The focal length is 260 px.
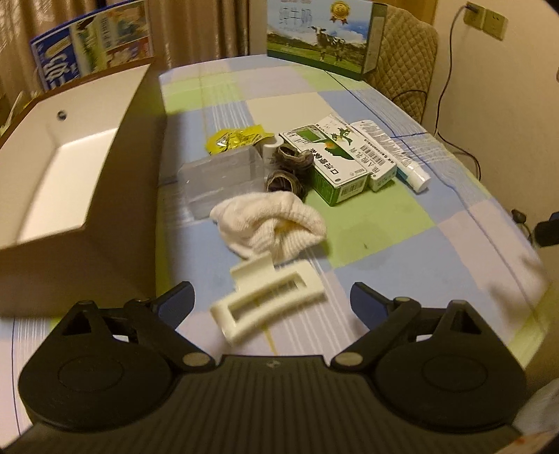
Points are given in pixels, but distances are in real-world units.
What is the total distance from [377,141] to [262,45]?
1138mm

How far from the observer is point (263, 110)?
413 millimetres

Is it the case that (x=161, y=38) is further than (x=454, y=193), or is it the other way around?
(x=161, y=38)

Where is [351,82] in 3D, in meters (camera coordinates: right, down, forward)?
(0.177, -0.315, 0.514)

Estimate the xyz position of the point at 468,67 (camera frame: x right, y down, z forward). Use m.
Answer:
(0.661, -0.521, 0.580)

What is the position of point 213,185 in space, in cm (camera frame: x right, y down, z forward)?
(-6.1, -3.6, 26.1)

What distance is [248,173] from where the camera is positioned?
267mm

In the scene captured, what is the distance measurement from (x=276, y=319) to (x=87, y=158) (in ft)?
1.233

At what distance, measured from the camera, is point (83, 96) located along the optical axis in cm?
31.0

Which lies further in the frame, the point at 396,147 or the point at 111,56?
the point at 111,56

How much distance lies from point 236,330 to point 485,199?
0.388m

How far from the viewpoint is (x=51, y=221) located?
25.5cm

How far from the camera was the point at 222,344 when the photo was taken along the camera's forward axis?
18.7cm

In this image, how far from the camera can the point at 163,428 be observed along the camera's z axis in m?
0.035

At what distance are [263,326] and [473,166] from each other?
0.914 meters

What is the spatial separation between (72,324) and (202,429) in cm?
6.4

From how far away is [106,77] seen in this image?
30.3 cm

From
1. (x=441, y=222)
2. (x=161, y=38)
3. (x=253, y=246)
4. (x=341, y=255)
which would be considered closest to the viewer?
(x=253, y=246)

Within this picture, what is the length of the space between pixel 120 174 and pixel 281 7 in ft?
1.962

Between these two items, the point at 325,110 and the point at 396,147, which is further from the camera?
the point at 325,110

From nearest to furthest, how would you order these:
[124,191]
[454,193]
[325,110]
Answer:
[124,191], [454,193], [325,110]

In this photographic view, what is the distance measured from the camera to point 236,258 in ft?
0.786

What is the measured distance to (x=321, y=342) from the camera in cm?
18.8
